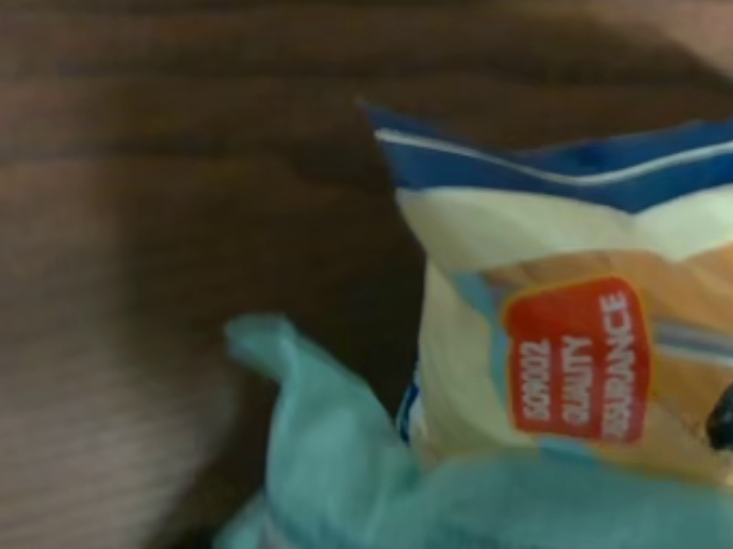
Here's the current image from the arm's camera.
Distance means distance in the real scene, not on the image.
- Euclidean distance pixel (126, 444) to pixel (70, 137): 5.8 centimeters.
- sensor-to-pixel (204, 63) distance: 13.8 centimeters.
- straight-line distance pixel (57, 368) to pixel (558, 342): 9.8 centimeters.
- pixel (57, 368) depth from viewpoint: 14.0 centimeters.
- depth separation pixel (558, 342) to pixel (126, 444): 5.6 centimeters.
